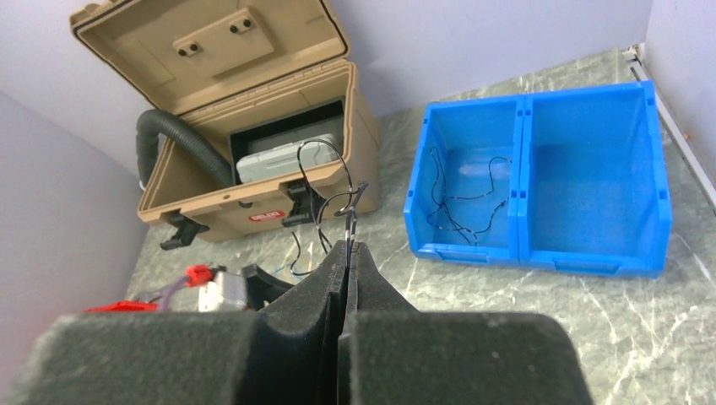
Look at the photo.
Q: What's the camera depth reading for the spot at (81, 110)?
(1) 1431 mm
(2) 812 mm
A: 2
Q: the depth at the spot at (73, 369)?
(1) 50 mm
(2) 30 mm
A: 2
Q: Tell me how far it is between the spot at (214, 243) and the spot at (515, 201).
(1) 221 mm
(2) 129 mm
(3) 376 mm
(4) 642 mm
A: 4
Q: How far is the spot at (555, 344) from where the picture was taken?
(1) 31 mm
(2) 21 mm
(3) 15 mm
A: 1
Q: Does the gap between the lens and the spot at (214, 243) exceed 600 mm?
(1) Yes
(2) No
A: 1
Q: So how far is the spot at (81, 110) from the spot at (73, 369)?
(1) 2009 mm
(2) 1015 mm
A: 2
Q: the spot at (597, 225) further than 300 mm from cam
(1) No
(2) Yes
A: 2
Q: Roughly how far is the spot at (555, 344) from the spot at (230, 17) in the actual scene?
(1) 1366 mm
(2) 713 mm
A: 2
